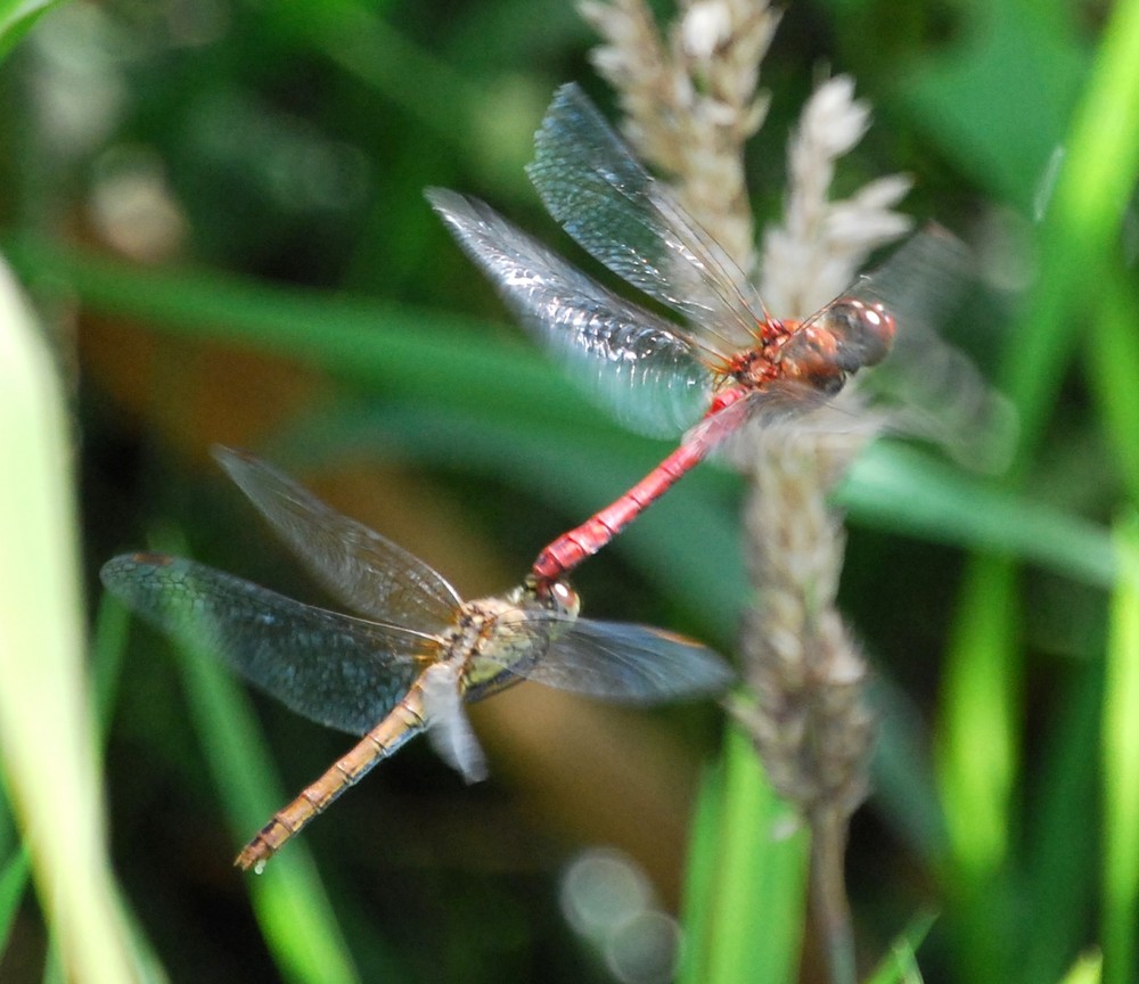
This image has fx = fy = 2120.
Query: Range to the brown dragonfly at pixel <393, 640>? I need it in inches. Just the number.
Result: 7.1
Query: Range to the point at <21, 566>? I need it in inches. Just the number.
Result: 4.0
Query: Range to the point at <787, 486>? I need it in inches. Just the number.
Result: 5.9
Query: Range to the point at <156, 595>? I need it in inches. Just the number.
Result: 6.8
